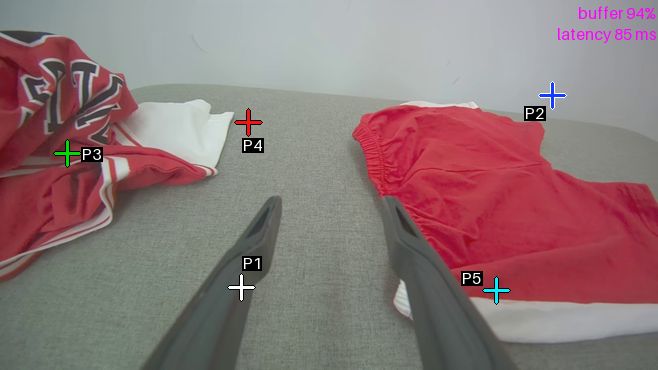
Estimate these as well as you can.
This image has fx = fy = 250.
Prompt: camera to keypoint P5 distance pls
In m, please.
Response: 0.163

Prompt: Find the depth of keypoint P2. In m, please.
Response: 0.584

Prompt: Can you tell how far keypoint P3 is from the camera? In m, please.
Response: 0.191

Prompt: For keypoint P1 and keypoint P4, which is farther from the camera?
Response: keypoint P4

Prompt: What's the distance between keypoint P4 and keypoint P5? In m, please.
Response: 0.290

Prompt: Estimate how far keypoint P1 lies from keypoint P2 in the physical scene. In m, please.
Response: 0.802

